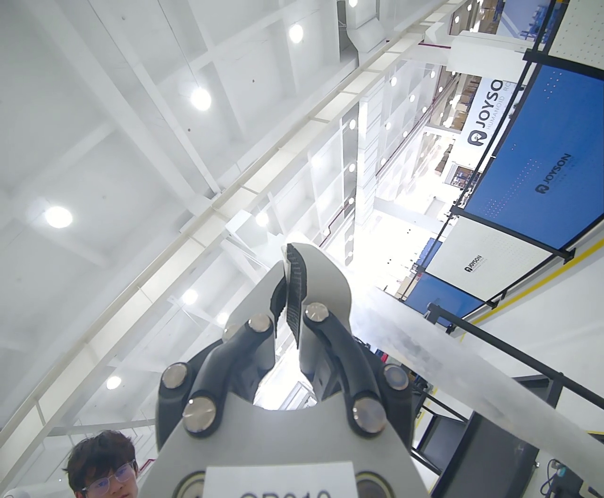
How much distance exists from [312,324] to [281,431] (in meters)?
0.033

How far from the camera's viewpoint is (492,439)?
0.630 m

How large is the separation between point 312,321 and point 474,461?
40.34 inches

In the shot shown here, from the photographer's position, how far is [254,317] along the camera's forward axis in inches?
3.35

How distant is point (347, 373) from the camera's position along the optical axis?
65 millimetres

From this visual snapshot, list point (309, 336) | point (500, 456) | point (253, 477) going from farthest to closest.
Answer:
1. point (500, 456)
2. point (309, 336)
3. point (253, 477)

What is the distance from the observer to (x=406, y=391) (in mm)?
63

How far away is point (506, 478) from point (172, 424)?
86.0cm

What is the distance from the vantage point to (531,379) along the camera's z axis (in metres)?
0.619

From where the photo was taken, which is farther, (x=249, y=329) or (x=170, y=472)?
(x=249, y=329)

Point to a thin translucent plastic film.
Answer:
(424,350)

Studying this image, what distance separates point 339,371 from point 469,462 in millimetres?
1052

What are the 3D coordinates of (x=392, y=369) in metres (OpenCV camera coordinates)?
(0.031, 0.037, 0.069)

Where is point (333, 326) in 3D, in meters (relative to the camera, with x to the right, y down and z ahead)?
(0.014, 0.027, 0.079)

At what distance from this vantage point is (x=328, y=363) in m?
0.074

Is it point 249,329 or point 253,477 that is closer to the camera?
point 253,477

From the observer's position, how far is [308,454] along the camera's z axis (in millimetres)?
50

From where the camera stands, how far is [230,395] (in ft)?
0.207
